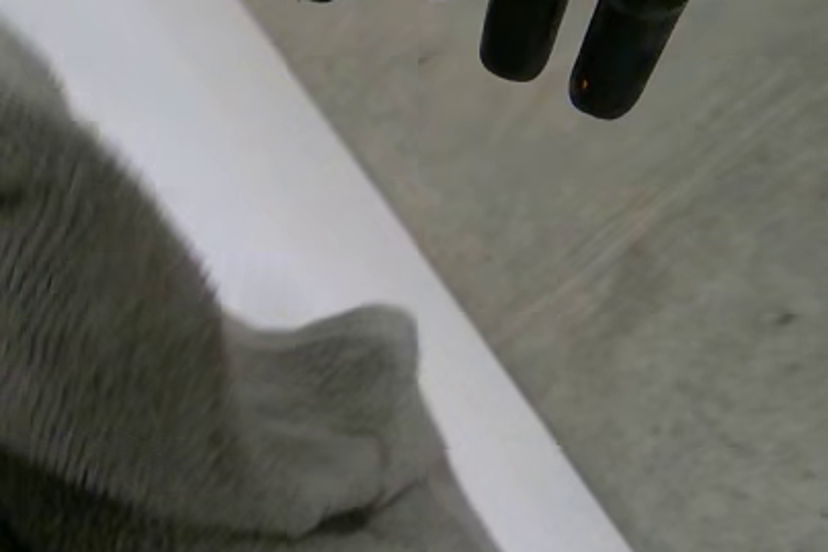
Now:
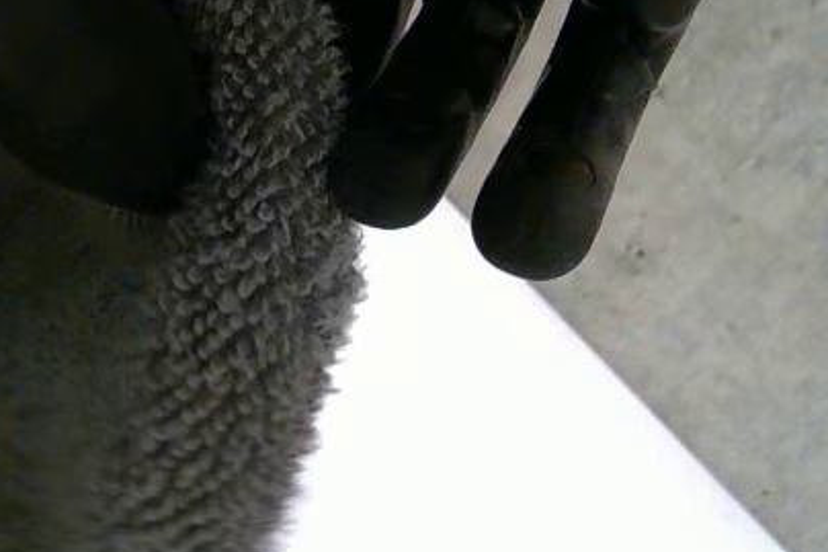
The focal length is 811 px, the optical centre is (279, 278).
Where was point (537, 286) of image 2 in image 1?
out of view
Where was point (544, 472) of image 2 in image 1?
out of view
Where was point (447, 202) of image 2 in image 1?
[551, 441]
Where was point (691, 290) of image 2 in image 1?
out of view
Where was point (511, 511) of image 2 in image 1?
out of view
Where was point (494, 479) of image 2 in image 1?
out of view
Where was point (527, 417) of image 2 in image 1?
out of view
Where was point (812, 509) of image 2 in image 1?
out of view
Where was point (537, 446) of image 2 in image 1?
out of view
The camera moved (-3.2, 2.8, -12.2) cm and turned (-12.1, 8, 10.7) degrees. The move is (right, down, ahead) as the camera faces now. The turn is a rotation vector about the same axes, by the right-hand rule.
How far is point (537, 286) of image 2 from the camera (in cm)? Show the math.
Same point in image 1: out of view, so can't triangulate
Depth by eye: about 64.8 cm
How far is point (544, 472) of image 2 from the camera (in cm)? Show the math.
Same point in image 1: out of view, so can't triangulate
Depth by eye: about 49.5 cm
